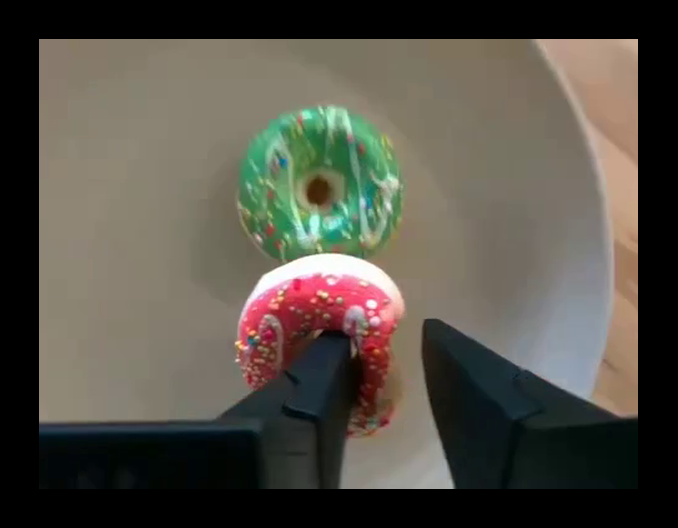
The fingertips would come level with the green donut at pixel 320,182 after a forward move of 2.1cm.
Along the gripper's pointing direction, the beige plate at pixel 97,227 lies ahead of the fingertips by 2.2cm.
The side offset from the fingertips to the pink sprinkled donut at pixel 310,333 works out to 2.1cm to the left.
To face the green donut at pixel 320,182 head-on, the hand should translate 2.0cm to the left and 3.7cm up.
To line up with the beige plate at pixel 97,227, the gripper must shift left.
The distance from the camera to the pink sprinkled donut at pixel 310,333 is 9.4cm.
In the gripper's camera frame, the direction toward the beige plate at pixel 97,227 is up.
